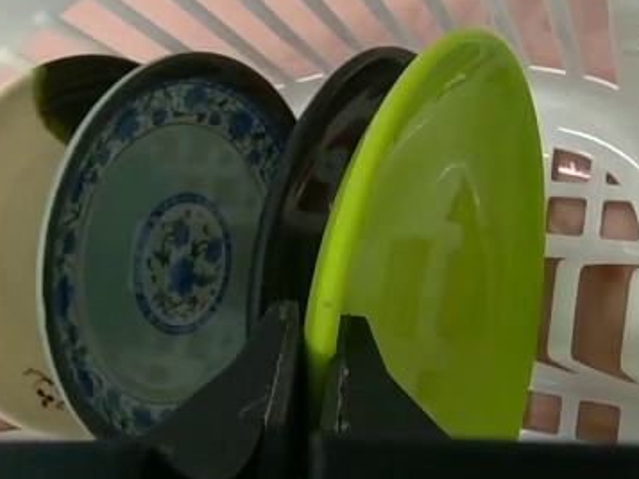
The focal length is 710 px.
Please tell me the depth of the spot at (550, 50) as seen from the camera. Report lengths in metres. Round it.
Its depth is about 0.25m.

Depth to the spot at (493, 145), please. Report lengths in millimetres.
196mm or so.

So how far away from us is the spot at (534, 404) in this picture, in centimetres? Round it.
Depth: 28cm.

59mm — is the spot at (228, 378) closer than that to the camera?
No

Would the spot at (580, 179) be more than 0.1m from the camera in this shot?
Yes

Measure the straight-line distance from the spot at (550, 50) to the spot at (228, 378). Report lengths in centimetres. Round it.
That's roughly 20cm.

